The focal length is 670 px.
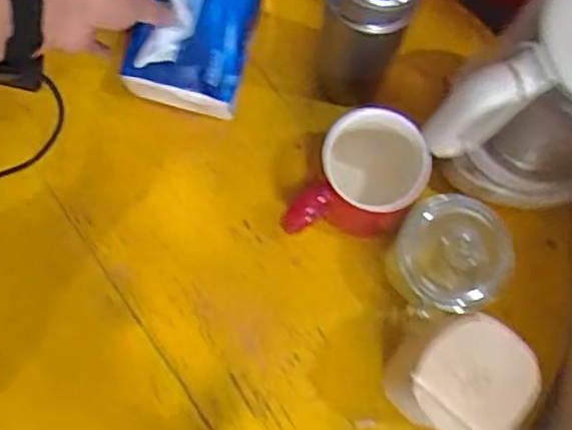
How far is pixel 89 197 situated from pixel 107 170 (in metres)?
0.03

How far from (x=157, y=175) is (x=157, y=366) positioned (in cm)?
17.0

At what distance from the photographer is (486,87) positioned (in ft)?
1.46

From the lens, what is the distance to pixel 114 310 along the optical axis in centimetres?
59.4

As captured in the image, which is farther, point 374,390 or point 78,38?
point 374,390

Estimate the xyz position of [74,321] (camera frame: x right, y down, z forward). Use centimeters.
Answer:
(-18.6, 9.3, 59.3)

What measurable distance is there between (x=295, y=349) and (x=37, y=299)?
0.23 meters

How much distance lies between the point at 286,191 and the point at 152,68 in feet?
0.52

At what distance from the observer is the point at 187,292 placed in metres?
0.60

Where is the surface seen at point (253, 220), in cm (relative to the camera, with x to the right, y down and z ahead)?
(-2.9, 0.4, 61.0)

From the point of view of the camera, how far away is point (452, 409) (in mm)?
448

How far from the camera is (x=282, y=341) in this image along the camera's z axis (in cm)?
59.5

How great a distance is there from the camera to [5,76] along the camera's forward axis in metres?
0.49

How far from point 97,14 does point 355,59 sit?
21.6 centimetres

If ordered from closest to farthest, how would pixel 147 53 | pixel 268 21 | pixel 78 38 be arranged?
1. pixel 78 38
2. pixel 147 53
3. pixel 268 21

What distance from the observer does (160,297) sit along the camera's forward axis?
596 millimetres

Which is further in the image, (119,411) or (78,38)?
(119,411)

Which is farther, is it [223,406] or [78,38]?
[223,406]

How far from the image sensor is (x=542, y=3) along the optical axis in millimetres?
441

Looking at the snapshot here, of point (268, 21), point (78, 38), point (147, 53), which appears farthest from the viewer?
point (268, 21)

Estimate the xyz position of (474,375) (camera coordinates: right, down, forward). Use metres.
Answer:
(0.125, 0.106, 0.448)

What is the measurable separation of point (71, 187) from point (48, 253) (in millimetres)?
62

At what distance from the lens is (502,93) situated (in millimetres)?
438
